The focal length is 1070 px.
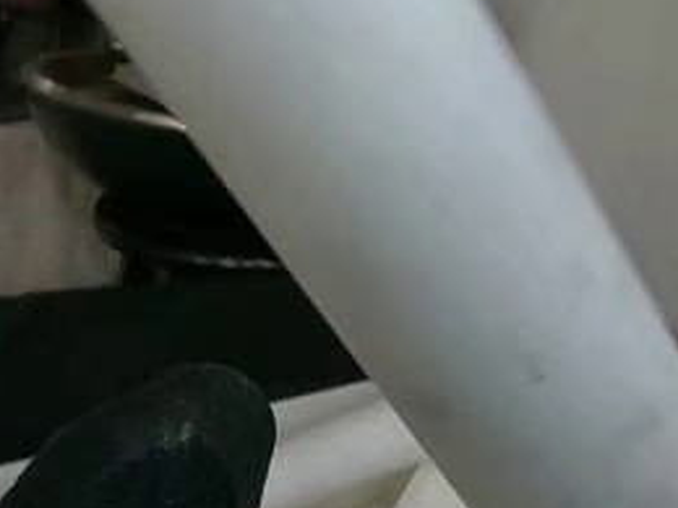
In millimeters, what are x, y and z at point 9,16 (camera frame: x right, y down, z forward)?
(-299, -219, 1051)

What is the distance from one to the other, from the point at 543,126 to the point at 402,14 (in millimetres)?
20

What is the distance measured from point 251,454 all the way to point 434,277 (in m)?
0.028

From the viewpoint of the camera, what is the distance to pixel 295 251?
0.115m

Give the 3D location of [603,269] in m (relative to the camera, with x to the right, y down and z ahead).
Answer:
(0.029, 0.002, 0.114)

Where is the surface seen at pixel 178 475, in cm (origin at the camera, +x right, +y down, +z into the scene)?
(-1.2, 1.6, 8.1)

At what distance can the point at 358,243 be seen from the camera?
11.0 cm

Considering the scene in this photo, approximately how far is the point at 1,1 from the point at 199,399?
1028mm

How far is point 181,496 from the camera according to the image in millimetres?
81

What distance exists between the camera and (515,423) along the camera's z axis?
11.3 centimetres

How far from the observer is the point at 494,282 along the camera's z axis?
10.9cm

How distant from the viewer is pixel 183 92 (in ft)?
0.370

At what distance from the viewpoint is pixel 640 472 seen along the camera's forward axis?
0.114 meters

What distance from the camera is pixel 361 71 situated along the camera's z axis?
0.348 ft

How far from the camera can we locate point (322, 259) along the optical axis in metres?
0.113
